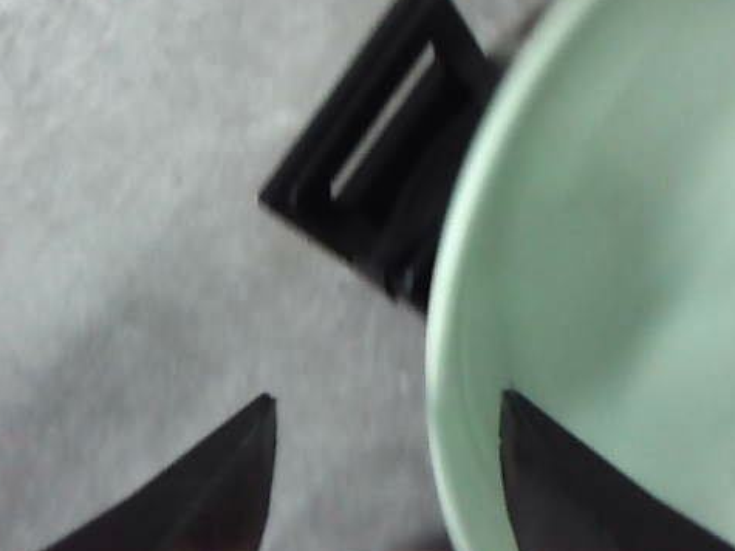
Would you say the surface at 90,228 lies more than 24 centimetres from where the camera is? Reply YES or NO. YES
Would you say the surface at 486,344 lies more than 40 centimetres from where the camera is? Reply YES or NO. NO
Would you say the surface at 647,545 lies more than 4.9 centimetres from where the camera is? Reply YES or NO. YES
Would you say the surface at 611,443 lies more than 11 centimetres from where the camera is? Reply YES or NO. YES
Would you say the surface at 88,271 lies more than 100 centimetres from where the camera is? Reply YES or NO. NO
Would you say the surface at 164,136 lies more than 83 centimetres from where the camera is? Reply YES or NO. NO
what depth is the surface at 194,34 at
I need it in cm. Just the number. 46.3
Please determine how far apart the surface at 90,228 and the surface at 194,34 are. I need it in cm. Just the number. 14.5
